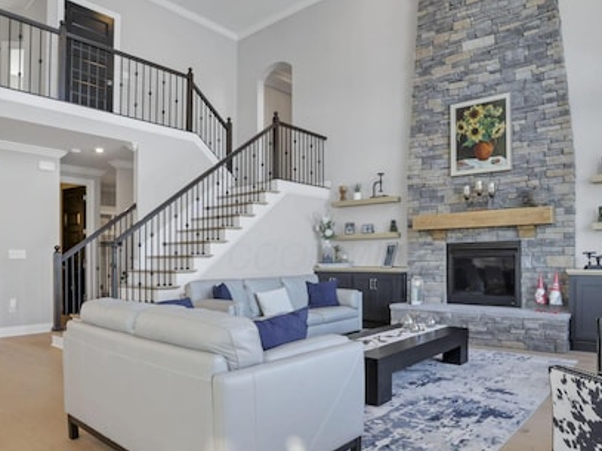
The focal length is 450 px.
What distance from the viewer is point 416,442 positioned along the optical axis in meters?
2.52

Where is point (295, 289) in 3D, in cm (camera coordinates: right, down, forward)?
(-7, 82, 565)

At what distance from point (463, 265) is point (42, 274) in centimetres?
624

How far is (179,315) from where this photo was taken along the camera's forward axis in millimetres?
2049

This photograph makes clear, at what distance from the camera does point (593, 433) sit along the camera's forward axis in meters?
1.74

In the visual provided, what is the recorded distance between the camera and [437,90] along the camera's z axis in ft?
21.9

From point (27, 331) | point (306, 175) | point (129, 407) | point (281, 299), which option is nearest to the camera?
point (129, 407)

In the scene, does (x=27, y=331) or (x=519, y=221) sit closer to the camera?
(x=519, y=221)

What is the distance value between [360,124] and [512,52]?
102 inches

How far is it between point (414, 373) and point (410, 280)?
269 centimetres

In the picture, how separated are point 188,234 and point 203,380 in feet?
18.5

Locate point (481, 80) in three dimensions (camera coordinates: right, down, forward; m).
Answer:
(2.52, -2.00, 6.25)

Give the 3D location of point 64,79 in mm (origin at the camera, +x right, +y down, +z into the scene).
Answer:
(-3055, -1880, 6099)

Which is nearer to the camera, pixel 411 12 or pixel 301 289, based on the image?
pixel 301 289

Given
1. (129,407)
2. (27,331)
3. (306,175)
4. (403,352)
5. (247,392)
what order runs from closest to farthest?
(247,392) < (129,407) < (403,352) < (27,331) < (306,175)

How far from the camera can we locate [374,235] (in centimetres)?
719

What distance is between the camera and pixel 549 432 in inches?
104

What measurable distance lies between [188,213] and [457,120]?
174 inches

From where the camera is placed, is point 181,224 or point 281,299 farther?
point 181,224

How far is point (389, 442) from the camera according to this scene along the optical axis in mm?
2536

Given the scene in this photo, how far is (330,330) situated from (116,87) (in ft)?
18.3

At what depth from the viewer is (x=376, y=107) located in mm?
7604

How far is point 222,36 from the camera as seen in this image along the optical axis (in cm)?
977
